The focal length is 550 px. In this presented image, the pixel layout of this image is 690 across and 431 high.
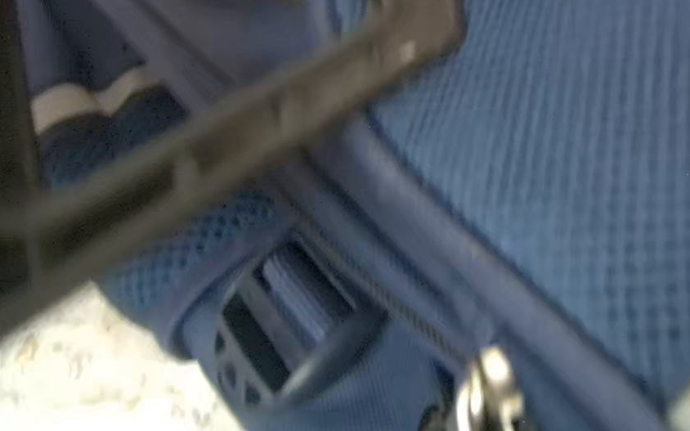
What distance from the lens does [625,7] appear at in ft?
0.237

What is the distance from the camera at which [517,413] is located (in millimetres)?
88

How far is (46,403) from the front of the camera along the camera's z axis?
0.699 ft

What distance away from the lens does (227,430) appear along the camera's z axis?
0.618 ft

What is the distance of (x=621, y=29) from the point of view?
0.072m

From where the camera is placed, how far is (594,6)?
0.075 meters
